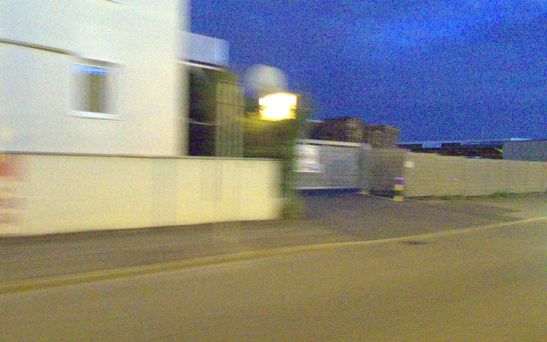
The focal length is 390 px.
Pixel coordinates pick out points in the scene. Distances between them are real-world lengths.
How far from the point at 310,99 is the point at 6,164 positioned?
708cm

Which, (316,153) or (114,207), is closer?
(114,207)

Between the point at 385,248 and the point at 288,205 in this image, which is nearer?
the point at 385,248

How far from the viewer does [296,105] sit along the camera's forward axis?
10111mm

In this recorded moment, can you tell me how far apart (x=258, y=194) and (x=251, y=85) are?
9.39 feet

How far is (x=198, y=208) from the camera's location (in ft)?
29.5

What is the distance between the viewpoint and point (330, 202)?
15.3 metres

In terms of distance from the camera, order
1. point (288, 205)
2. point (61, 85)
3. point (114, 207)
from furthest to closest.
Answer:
point (288, 205) → point (61, 85) → point (114, 207)

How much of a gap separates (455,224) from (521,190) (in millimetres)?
16444

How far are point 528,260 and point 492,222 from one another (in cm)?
611

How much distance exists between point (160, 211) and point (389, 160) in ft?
40.9

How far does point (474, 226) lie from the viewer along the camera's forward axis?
12.2 meters

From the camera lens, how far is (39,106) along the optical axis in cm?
889

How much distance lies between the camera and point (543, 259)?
765cm

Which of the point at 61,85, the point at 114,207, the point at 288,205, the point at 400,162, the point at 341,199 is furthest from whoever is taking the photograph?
the point at 400,162

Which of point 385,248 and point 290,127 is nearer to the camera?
point 385,248

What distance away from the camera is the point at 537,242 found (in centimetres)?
938

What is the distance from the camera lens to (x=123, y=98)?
33.1ft

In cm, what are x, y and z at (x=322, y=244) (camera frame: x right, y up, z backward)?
(100, -147, -821)

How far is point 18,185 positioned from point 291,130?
6434mm

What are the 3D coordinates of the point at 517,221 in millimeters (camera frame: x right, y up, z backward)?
(8079, -1629, -13635)

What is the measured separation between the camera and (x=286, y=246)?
762 cm

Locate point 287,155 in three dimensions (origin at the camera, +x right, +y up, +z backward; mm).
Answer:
(356, 381, -10278)
